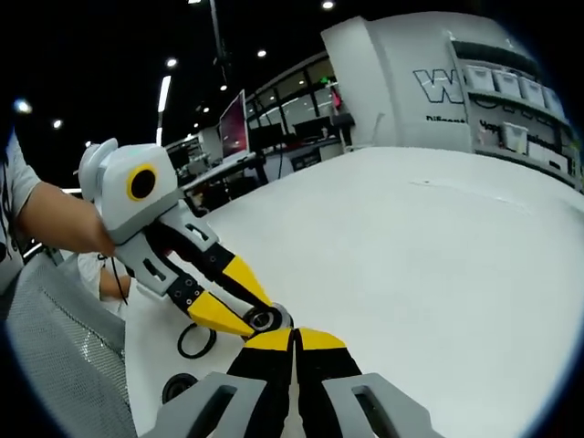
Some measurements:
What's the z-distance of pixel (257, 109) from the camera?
3.736 meters
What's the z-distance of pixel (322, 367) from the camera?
0.062 meters
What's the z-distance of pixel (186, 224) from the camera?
0.149 meters
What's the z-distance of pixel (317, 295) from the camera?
0.170 meters
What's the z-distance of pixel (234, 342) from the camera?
0.142 meters
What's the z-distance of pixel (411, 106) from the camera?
1.608 meters
